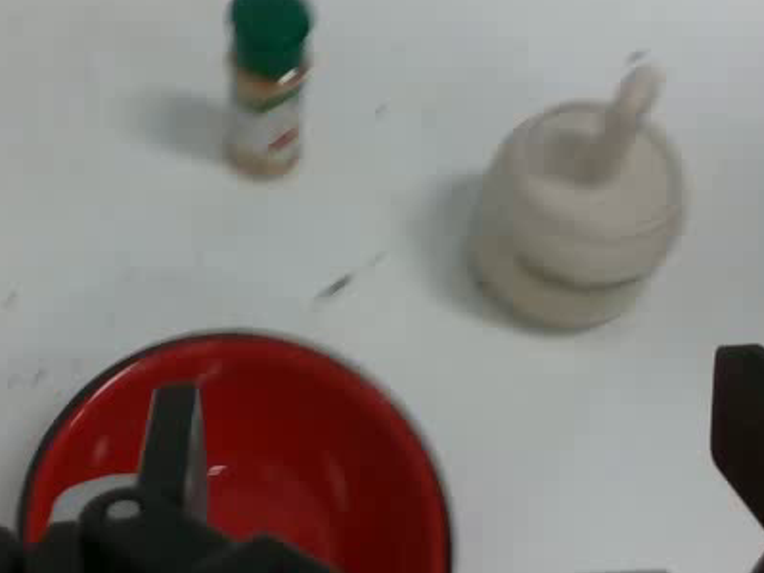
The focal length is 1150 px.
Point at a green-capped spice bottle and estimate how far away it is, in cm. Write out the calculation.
Pixel: (270, 16)
Endpoints: (232, 78), (303, 80)
Size in the image = √((303 - 232)² + (80 - 78)²) = 71 px
Real size ≈ 3.1 cm
Distance = focal length · real size / size in the image = 1150 · 3.1 / 71 = 50.2 cm
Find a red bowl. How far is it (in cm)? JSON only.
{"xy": [320, 466], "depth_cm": 46.2}
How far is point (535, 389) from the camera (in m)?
0.512
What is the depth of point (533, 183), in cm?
47.0
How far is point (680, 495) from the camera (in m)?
0.491
